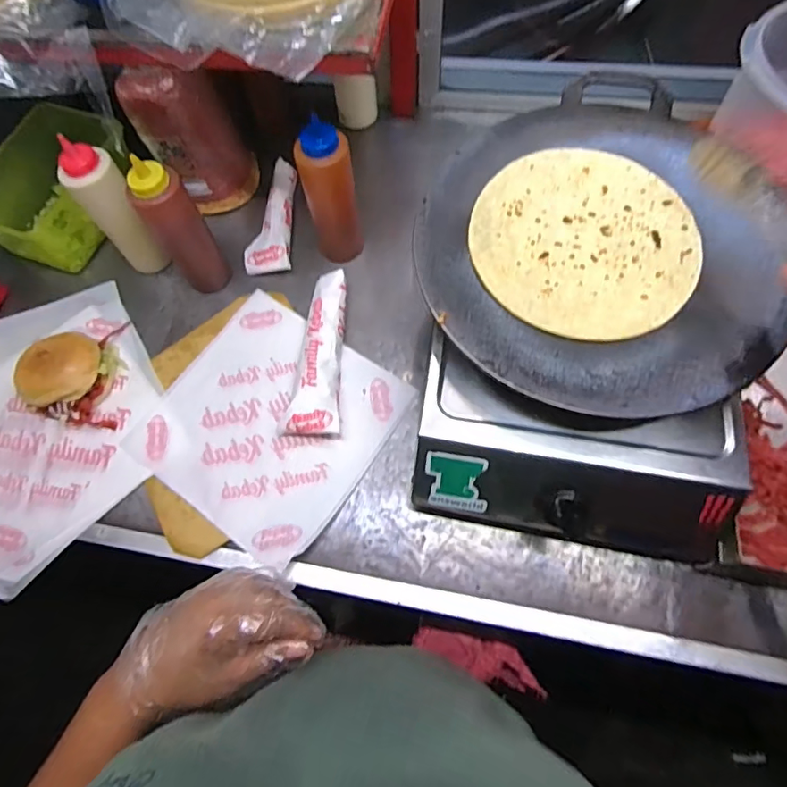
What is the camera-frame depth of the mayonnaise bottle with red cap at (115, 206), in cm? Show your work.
Edge pixels: (57, 135), (168, 265)
Real span parallel to the image plane ~ 21.1 cm
Apparent span = sqrt((168 - 57)**2 + (265 - 135)**2) = 171 px
Focal length ~ 520 px
Depth = focal length * real span / apparent span = 520 * 21.1 / 171 = 64.2 cm
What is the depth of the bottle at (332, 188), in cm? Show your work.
Edge pixels: (316, 115), (335, 263)
Real span parallel to the image plane ~ 17.7 cm
Apparent span = sqrt((335 - 316)**2 + (263 - 115)**2) = 149 px
Depth = focal length * real span / apparent span = 520 * 17.7 / 149 = 61.8 cm
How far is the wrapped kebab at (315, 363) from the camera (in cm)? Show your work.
Edge pixels: (321, 276), (313, 436)
Real span parallel to the image plane ~ 19.1 cm
Apparent span = sqrt((321 - 313)**2 + (436 - 276)**2) = 160 px
Depth = focal length * real span / apparent span = 520 * 19.1 / 160 = 62.1 cm
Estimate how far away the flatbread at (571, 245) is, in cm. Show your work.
Edge pixels: (468, 245), (702, 245)
Real span parallel to the image plane ~ 22.5 cm
Apparent span = 702 - 468 = 234 px
Depth = focal length * real span / apparent span = 520 * 22.5 / 234 = 50.0 cm
